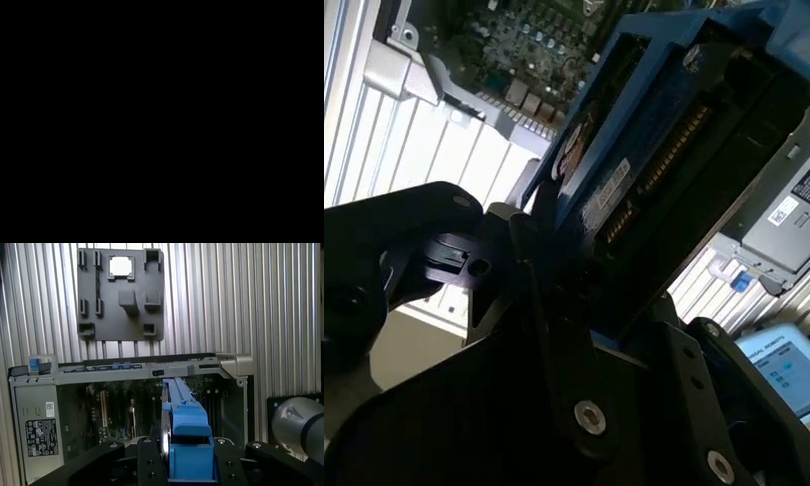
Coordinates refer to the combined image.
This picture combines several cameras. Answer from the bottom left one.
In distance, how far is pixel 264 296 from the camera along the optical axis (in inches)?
20.24

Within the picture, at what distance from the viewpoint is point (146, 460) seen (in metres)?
0.084

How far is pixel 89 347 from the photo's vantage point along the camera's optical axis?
49.0cm

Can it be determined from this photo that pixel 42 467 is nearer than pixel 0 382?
Yes

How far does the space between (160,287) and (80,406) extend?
1.111 feet

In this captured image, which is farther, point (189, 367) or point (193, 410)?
point (189, 367)

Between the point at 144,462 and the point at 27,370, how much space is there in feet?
1.159

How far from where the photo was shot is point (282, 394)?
0.539 meters

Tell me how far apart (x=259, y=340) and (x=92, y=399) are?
0.451 meters

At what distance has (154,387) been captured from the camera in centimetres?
48.7

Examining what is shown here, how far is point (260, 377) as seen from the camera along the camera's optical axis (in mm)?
530

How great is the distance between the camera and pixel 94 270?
1.537 ft

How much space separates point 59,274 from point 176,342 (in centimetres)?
32.7

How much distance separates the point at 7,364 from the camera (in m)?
0.480

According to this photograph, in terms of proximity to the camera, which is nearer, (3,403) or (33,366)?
(33,366)

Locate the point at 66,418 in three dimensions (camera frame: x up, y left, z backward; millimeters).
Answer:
(-96, 177, -360)

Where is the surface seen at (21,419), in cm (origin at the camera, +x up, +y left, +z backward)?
(-9.0, 23.8, -32.9)

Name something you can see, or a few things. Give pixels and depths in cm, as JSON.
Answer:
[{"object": "disk", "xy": [185, 415], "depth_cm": 10.3}]
